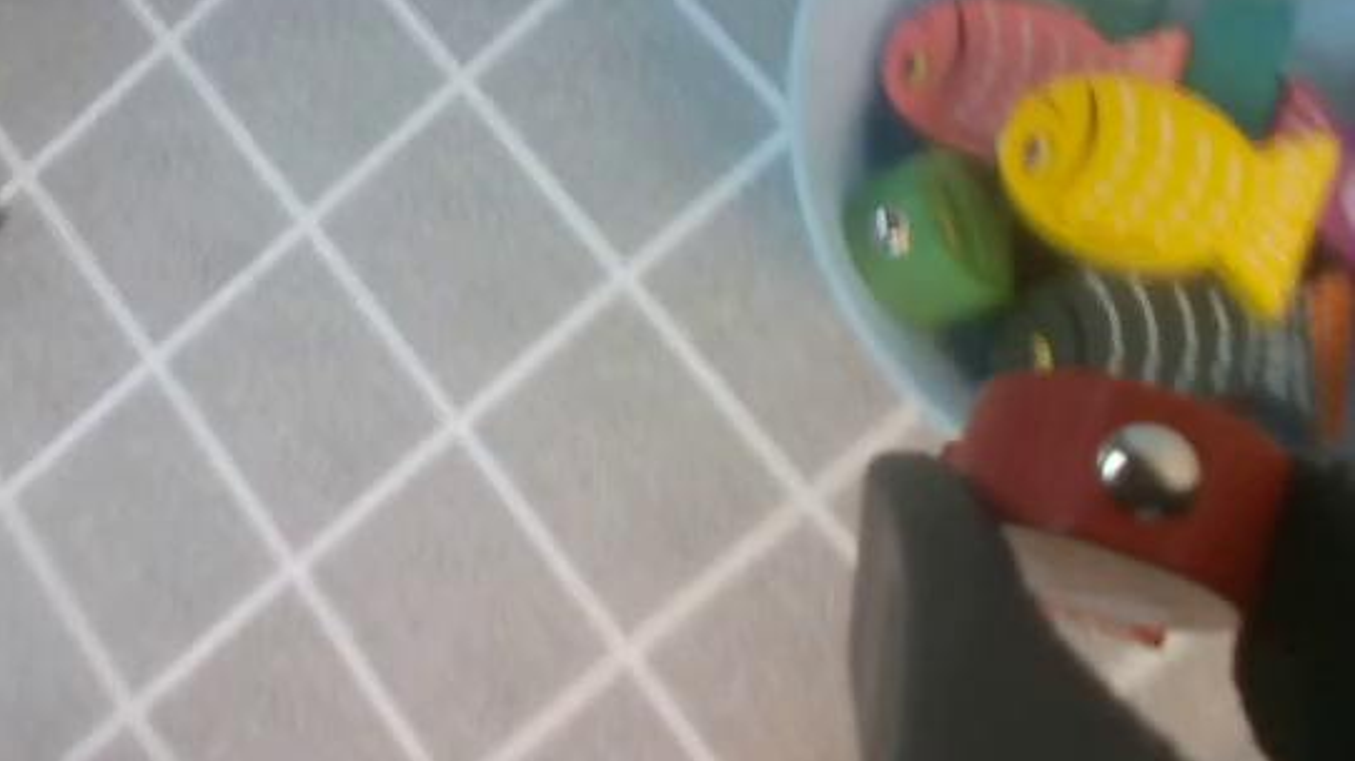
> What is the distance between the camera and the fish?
7.7 inches
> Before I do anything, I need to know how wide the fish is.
1.0 inches
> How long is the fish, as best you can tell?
1.6 inches
